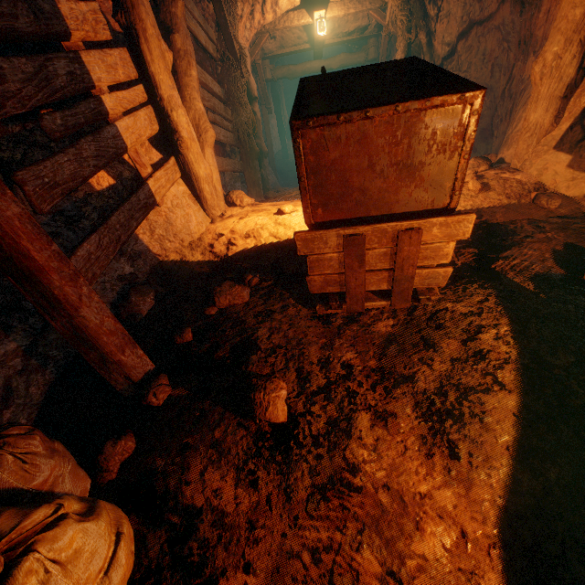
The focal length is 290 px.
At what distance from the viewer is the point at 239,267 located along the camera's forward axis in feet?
10.9

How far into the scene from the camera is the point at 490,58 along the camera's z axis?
529 centimetres

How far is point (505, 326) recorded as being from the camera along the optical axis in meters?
2.08

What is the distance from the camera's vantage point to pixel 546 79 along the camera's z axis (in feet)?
9.92

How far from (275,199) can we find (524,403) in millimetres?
5352

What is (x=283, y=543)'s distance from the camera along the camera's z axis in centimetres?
151

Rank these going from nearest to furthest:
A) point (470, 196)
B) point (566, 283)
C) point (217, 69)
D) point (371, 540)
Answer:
point (371, 540) → point (566, 283) → point (470, 196) → point (217, 69)

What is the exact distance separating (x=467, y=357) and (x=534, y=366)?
37cm

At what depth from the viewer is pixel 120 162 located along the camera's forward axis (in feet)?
10.0

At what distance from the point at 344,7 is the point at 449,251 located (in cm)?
883

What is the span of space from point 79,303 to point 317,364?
1.60 m

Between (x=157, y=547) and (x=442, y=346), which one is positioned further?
(x=442, y=346)

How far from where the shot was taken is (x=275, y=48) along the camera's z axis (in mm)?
9305

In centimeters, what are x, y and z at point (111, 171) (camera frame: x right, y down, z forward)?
(-184, -123, 298)

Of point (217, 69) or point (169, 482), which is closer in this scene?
point (169, 482)

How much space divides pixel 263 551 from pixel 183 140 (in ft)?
12.3

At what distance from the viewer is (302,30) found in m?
8.79

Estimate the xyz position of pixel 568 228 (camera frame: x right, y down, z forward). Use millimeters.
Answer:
(2790, -652, 2961)

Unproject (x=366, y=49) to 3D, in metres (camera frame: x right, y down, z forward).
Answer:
(2.42, -7.98, 9.62)

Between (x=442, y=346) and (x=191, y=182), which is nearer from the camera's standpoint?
(x=442, y=346)

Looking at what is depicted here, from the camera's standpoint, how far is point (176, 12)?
11.4 ft

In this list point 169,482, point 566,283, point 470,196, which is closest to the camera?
point 169,482

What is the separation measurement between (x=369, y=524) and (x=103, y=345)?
188 centimetres
